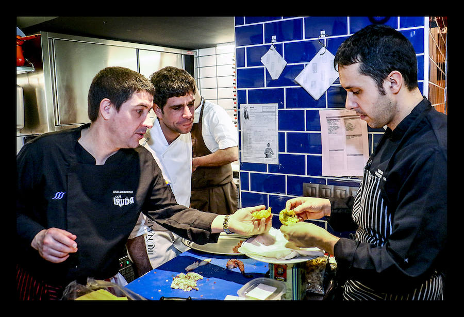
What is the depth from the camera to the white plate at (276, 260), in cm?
122.3
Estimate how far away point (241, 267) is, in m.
1.462
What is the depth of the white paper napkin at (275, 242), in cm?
133.2
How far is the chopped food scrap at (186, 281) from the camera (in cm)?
133.8
